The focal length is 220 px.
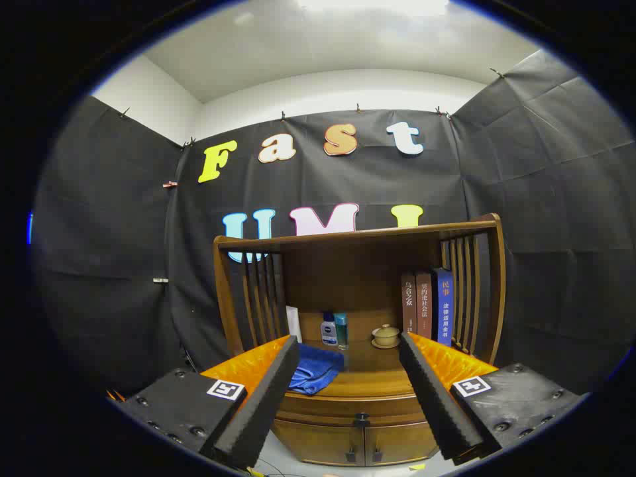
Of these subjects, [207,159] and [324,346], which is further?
[207,159]

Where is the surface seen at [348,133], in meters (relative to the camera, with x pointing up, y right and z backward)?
(0.749, 0.163, -1.190)

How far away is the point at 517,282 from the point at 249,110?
2.177 m

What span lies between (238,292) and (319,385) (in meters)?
0.818

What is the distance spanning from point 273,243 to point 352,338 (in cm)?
49.7

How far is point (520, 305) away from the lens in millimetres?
587

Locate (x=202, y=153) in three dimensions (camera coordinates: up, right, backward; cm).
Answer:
(71.1, -86.9, -130.9)

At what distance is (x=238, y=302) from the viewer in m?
1.047

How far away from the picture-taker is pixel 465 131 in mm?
979

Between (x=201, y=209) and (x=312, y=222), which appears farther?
(x=201, y=209)

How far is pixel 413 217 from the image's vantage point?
3.342 feet

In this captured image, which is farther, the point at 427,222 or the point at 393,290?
the point at 427,222

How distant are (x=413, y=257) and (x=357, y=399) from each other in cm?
51.2

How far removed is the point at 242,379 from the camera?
0.078 m

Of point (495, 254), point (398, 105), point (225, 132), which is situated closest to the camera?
point (495, 254)

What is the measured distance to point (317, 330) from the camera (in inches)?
27.14

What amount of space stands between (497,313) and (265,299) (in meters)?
0.559

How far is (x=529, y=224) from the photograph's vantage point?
59.4cm

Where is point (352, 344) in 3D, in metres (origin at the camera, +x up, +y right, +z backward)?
(-0.388, 0.098, -0.608)

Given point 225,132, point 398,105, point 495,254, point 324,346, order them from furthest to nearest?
point 225,132, point 398,105, point 324,346, point 495,254

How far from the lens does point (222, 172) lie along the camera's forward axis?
1.252 m

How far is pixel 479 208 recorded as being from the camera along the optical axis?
36.58 inches

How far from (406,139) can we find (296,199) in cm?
78.5
